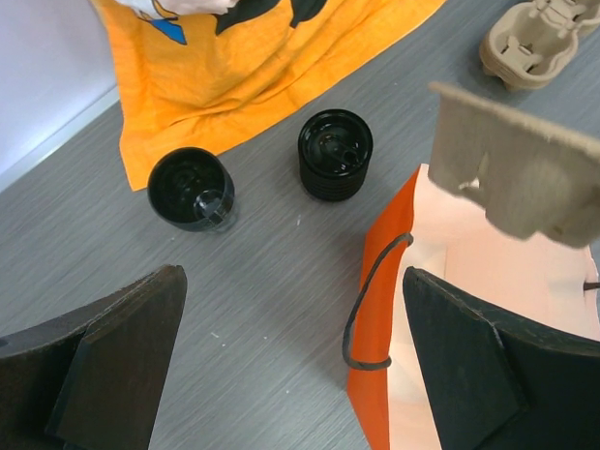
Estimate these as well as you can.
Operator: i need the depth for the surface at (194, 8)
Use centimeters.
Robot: I'd say 37.8 centimeters.
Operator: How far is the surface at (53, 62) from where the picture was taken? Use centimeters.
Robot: About 50.7 centimeters from the camera.
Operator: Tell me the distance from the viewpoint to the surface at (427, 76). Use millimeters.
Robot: Depth: 567 millimeters.
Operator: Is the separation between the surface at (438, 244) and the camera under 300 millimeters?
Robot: no
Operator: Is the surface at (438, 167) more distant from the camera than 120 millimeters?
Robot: yes
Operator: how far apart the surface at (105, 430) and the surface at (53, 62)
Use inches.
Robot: Estimated: 22.5 inches.
